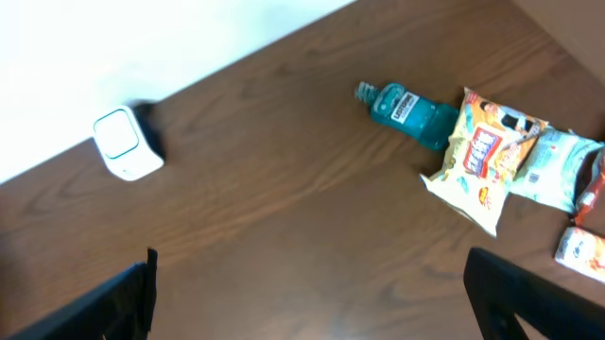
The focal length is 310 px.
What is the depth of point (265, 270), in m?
0.520
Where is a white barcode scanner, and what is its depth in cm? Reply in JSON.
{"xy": [127, 141], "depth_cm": 57.5}
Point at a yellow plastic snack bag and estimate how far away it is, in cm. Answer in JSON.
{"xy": [496, 131], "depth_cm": 47.9}
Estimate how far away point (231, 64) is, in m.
0.676
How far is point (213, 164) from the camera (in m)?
0.606
